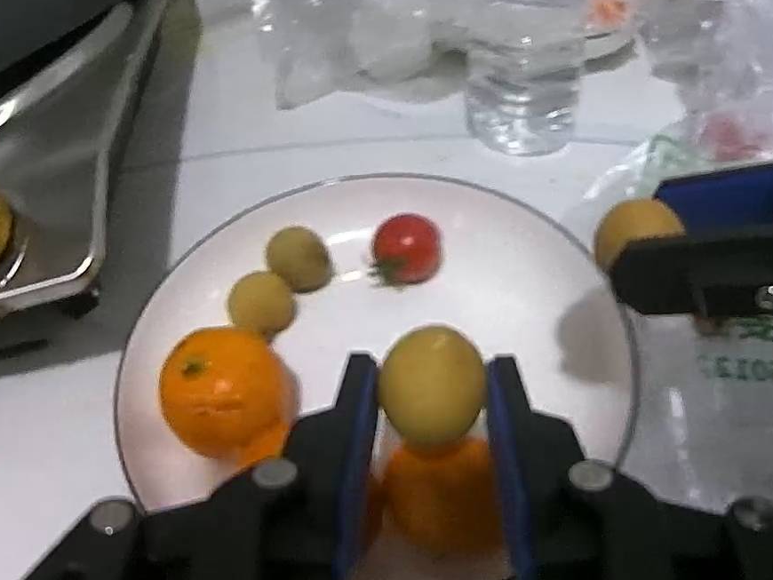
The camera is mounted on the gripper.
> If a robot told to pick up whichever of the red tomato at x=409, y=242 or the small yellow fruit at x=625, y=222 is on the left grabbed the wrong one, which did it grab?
The small yellow fruit.
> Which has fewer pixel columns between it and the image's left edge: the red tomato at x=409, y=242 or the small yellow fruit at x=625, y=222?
The red tomato.
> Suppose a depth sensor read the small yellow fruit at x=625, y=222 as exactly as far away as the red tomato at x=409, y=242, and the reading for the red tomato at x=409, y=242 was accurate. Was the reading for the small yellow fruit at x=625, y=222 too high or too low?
Too high.
